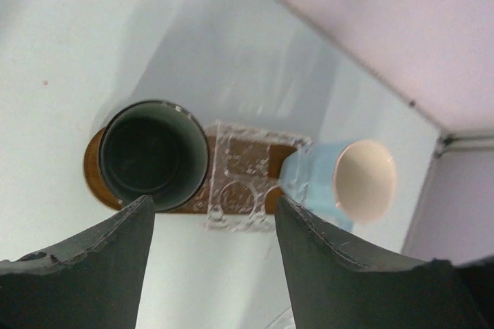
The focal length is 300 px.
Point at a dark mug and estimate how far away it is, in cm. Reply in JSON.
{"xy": [154, 154], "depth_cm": 32.0}
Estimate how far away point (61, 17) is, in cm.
31.2
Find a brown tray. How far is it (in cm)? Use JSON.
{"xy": [196, 206], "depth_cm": 33.5}
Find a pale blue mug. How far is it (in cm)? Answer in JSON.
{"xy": [357, 186], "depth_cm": 29.8}
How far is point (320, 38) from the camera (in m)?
0.433
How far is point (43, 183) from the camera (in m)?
0.308
